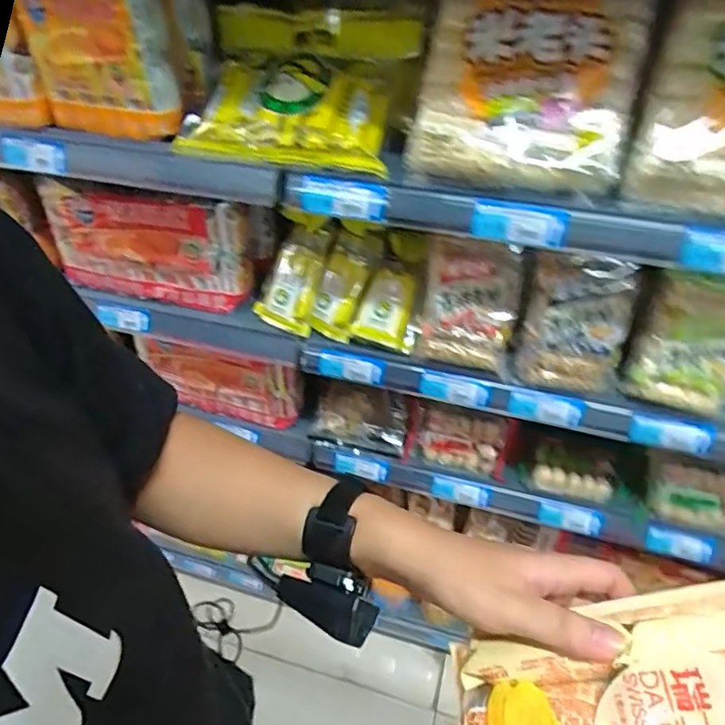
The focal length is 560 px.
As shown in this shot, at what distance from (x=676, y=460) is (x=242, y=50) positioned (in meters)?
0.883

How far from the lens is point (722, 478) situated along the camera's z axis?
2.761 ft

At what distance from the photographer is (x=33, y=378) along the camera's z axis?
0.259 meters

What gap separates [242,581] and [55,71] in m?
1.206

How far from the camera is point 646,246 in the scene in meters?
0.593

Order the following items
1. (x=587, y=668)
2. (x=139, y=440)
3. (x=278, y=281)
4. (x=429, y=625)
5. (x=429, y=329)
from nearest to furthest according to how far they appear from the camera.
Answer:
(x=587, y=668) < (x=139, y=440) < (x=429, y=329) < (x=278, y=281) < (x=429, y=625)

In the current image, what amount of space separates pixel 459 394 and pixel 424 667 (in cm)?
88.9

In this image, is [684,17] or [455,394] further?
[455,394]

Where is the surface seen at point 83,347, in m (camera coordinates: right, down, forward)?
(-0.161, -0.008, 0.322)

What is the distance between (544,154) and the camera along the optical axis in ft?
1.955

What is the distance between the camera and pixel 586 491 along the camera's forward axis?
3.058ft

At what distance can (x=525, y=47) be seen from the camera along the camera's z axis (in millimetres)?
609

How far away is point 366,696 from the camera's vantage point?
135.4 cm

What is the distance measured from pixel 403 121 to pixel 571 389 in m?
0.439

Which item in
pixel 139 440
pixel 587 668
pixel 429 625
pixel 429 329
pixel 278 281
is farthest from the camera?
pixel 429 625

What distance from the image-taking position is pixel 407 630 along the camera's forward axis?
52.08 inches

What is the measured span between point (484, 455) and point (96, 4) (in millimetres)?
828

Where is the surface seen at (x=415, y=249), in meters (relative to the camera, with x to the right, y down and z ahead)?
(0.086, -0.185, 0.908)

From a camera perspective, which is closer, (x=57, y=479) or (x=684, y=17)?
(x=57, y=479)

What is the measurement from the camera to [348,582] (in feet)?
1.265

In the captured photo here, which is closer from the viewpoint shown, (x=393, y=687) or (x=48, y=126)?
(x=48, y=126)

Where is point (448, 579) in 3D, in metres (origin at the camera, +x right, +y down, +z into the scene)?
(0.052, 0.130, 0.334)

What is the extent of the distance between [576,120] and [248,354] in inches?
22.98
